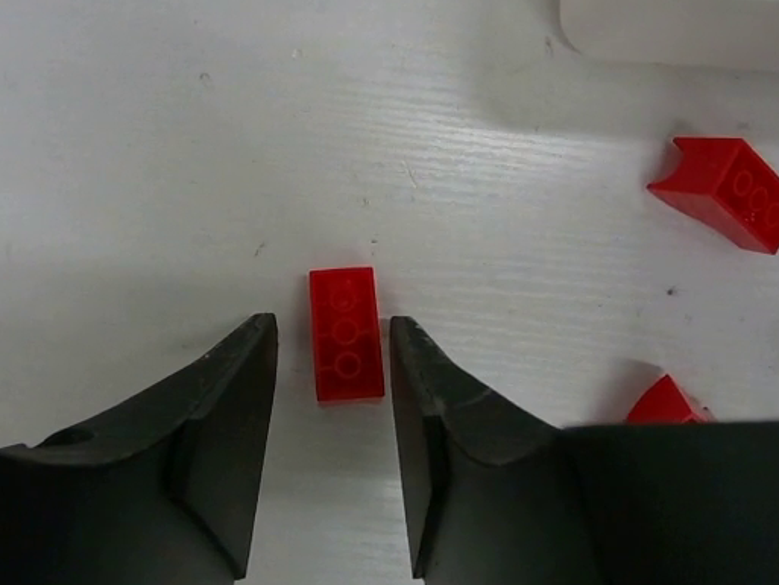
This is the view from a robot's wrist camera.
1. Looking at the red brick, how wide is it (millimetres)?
16mm
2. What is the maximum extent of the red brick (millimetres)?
32mm
